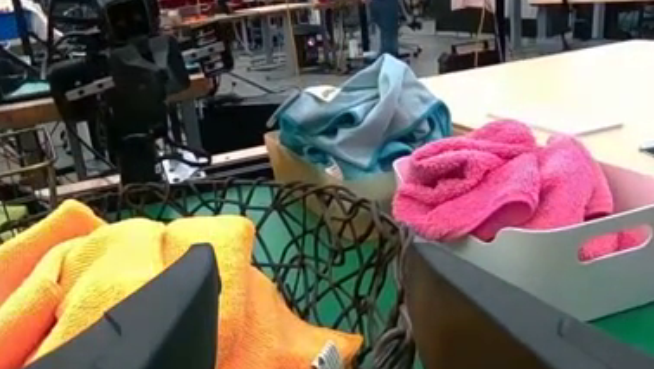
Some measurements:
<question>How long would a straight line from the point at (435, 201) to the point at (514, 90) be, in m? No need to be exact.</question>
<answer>0.69 m</answer>
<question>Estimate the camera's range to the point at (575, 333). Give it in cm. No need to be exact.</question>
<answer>7 cm</answer>
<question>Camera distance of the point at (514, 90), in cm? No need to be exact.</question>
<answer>108 cm</answer>
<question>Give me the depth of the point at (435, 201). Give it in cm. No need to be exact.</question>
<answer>47 cm</answer>
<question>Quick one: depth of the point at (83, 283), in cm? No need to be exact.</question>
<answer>26 cm</answer>
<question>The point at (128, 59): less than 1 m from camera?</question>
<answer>yes</answer>
